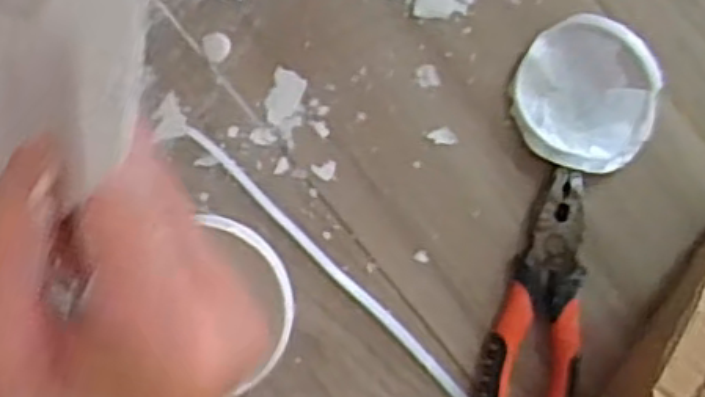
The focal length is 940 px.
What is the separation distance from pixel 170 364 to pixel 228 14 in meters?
0.356

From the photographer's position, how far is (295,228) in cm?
53.0

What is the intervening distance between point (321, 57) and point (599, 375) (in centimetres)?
24.6

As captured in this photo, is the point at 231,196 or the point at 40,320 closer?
the point at 40,320

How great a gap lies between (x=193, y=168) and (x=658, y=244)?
0.274m

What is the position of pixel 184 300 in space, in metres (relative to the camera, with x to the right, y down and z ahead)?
(-0.038, 0.023, 0.214)

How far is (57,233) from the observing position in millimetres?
225

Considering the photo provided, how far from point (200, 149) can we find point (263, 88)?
4.9cm

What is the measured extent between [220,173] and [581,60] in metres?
0.216

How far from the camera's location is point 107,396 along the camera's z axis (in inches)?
8.10

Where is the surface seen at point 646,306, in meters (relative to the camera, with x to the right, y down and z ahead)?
(0.171, 0.063, 0.547)

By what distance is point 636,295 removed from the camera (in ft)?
1.810

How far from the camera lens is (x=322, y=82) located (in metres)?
0.535

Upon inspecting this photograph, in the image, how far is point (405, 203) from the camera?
548 mm

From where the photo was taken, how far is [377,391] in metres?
0.546

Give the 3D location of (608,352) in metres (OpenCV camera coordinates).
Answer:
(0.151, 0.091, 0.551)

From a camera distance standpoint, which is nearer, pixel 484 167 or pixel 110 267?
pixel 110 267

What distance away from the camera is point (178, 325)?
209 mm

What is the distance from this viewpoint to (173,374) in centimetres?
20.5

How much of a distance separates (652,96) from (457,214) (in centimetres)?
13.1

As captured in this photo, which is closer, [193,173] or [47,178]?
[47,178]
